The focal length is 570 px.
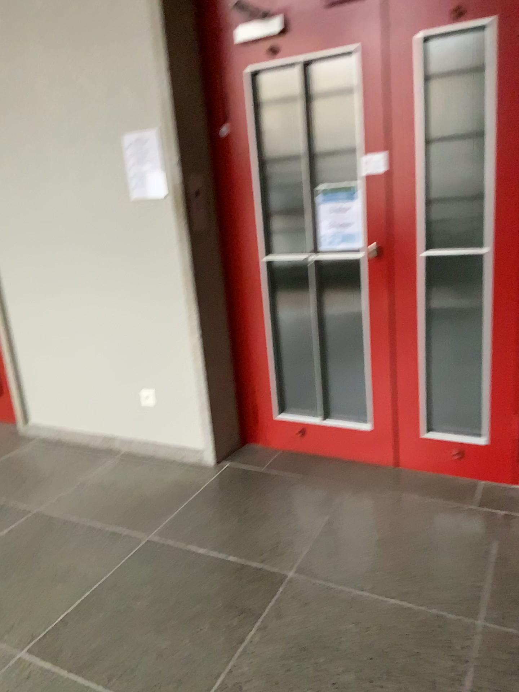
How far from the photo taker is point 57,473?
3152mm

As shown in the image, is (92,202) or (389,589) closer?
(389,589)

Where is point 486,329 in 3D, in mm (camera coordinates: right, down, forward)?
(983, -37, 2469)

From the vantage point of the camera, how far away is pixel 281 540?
7.78ft

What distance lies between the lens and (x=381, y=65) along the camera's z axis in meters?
2.41

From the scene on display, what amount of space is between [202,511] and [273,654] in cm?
92

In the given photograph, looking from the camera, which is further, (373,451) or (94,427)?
(94,427)

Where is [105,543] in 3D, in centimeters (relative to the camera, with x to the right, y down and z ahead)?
(-66, 88, 246)

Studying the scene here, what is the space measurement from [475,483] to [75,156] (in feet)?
8.37

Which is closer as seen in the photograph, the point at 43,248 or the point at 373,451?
the point at 373,451

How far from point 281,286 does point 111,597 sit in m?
1.62

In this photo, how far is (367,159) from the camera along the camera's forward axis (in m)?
2.53

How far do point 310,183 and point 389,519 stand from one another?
1.56 metres

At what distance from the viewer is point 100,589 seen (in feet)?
7.12

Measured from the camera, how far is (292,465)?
3.03 meters

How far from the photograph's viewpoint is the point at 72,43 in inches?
110

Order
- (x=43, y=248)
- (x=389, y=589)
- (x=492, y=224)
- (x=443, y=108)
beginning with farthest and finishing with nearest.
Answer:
(x=443, y=108)
(x=43, y=248)
(x=492, y=224)
(x=389, y=589)

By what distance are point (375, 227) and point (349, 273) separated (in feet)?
0.83

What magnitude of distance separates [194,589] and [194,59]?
2.34 m

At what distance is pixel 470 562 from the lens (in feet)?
6.98

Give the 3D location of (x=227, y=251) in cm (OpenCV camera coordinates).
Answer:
(-16, -45, 299)

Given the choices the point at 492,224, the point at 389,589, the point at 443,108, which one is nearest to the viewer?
the point at 389,589

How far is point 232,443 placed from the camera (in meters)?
3.24
